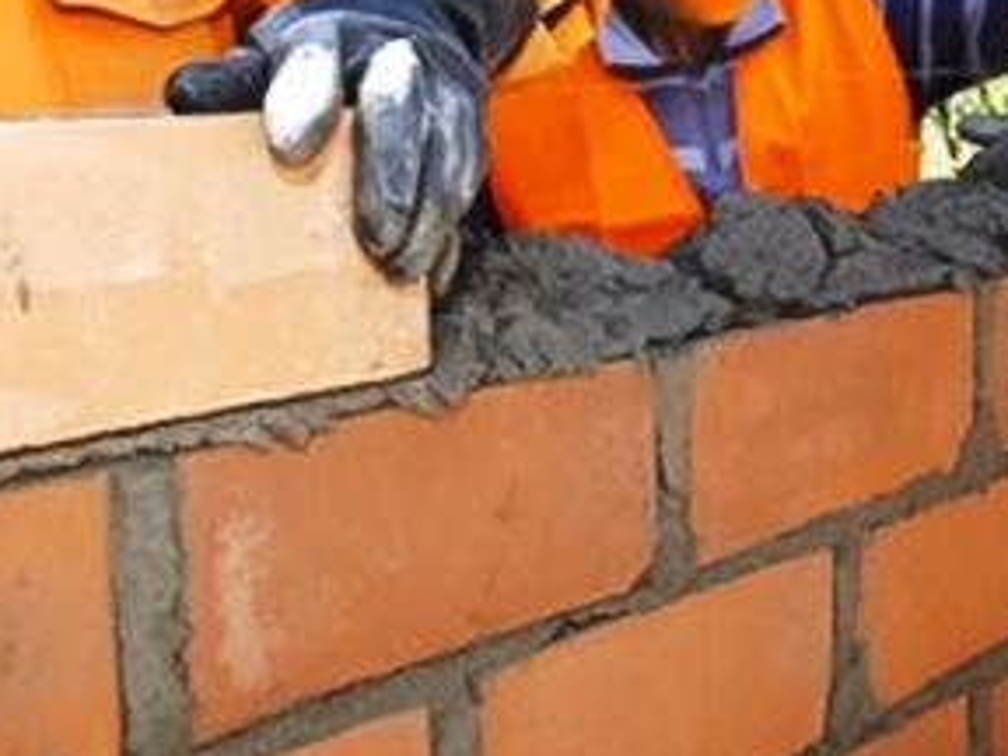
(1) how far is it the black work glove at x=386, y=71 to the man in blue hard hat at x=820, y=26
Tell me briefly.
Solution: 119.9 centimeters or so.
